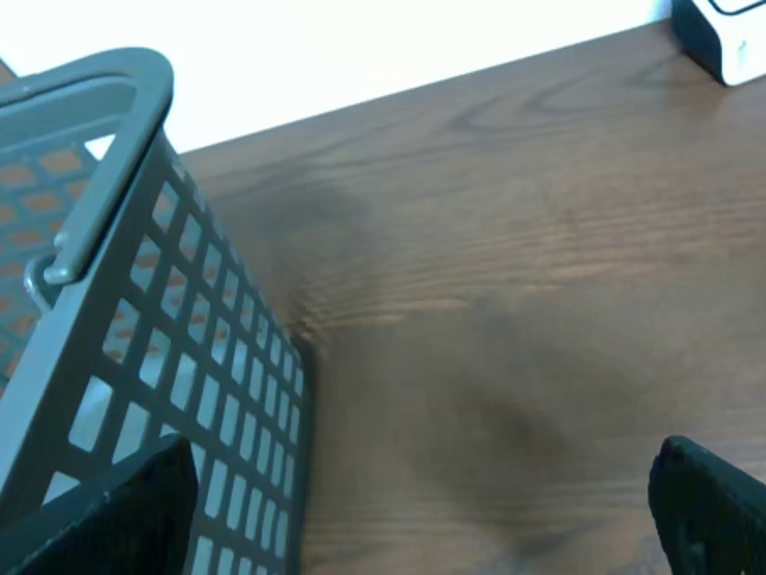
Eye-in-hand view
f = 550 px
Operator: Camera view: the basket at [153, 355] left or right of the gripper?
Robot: That's left.
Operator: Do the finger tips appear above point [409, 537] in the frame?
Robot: Yes.
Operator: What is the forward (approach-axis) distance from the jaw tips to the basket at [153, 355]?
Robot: 133 millimetres forward.
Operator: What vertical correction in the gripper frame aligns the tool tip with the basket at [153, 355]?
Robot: Go 70 millimetres down.
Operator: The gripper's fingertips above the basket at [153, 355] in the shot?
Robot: No.
